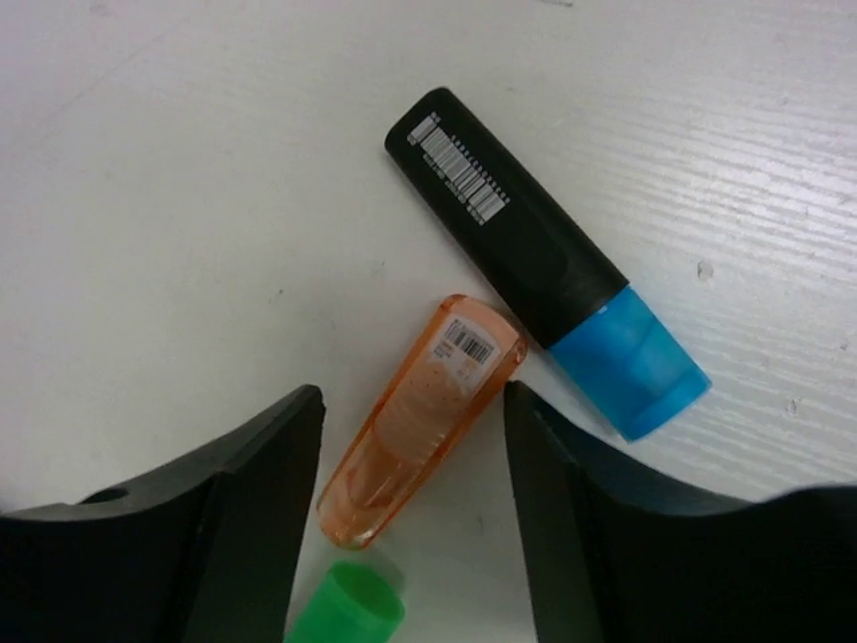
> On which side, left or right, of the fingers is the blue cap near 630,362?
right
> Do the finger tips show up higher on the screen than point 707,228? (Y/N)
N
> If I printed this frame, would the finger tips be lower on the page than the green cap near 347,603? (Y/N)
N
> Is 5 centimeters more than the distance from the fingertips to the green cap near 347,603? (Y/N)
N
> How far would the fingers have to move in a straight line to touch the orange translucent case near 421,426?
1.1 centimeters
